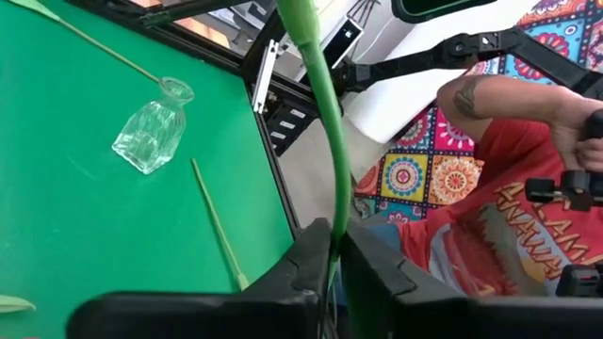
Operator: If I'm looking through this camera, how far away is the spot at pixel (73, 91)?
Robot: 37.5 centimeters
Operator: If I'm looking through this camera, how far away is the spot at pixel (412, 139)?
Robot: 195.6 centimeters
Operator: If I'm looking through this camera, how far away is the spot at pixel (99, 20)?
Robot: 48.9 centimeters
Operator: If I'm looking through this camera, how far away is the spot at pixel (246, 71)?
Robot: 66.9 centimeters
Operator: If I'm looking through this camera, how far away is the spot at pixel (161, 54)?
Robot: 53.9 centimeters
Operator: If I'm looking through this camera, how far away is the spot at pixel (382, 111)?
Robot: 295.4 centimeters
